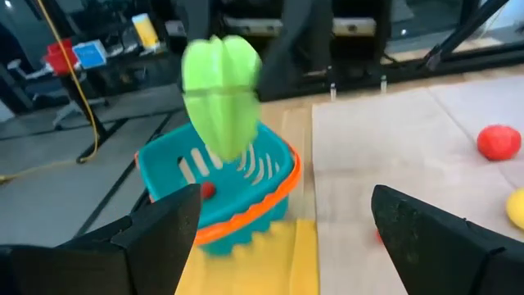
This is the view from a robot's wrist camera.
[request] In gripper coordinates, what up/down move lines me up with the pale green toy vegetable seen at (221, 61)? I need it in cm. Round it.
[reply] It's 5 cm up.
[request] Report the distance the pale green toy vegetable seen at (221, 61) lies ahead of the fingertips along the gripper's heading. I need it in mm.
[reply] 54 mm.
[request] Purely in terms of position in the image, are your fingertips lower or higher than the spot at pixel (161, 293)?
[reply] The fingertips are higher in the image.
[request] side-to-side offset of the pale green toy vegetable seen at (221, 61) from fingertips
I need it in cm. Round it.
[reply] It's 3 cm to the left.
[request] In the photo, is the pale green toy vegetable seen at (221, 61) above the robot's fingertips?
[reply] Yes.
